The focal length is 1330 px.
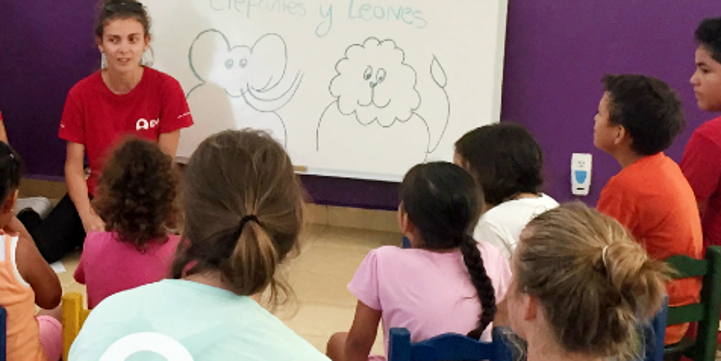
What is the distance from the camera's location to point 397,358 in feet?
7.36

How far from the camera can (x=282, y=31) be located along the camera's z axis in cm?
491

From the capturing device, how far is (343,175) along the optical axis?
16.3ft

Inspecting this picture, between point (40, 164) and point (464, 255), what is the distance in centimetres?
319

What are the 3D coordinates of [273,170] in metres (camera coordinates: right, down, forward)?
(-0.11, -0.01, 1.64)

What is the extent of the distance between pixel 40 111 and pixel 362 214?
1349 mm

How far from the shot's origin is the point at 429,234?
2.47m

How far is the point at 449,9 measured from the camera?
4.78 m

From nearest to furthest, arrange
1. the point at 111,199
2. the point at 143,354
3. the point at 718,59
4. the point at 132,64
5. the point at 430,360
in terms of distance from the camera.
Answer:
the point at 143,354
the point at 430,360
the point at 111,199
the point at 718,59
the point at 132,64

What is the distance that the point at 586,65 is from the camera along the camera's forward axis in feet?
15.8

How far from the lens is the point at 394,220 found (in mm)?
5067

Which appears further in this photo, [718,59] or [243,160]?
[718,59]

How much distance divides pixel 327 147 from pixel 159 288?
3.41m

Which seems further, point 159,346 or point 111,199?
point 111,199

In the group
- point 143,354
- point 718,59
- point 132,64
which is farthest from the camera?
point 132,64

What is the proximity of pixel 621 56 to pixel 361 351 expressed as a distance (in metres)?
2.52

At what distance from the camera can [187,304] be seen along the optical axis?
5.10 feet

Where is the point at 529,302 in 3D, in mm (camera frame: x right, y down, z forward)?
(201, 147, 1633)

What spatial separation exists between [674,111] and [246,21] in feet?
6.80

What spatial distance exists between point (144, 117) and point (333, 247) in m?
0.87

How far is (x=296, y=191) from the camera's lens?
168 cm

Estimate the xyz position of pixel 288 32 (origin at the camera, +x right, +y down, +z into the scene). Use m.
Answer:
(-0.27, -0.55, 4.91)

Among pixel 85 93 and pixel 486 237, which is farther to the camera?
pixel 85 93
